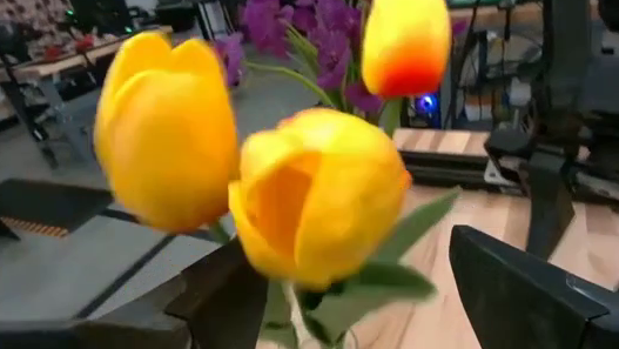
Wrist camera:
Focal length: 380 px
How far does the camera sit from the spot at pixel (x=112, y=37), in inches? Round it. 132
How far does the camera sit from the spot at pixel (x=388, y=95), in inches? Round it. 5
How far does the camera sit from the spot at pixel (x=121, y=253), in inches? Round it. 84
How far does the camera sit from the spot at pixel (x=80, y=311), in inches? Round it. 70
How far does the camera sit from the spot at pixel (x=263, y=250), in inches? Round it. 3
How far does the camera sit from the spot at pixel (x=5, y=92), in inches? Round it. 117
